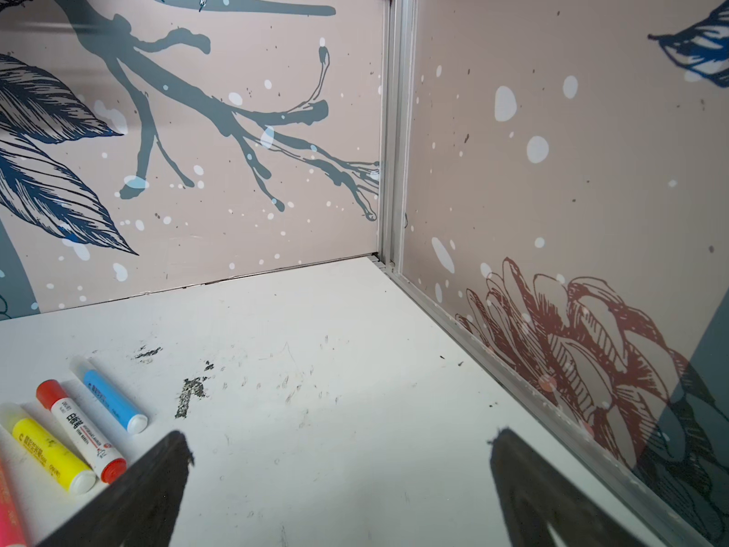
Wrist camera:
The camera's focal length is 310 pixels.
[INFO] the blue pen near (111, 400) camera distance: 25.5 centimetres
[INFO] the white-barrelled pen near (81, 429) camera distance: 22.9 centimetres
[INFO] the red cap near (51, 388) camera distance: 26.1 centimetres
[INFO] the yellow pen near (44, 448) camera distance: 21.4 centimetres
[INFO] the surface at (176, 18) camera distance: 37.3 centimetres
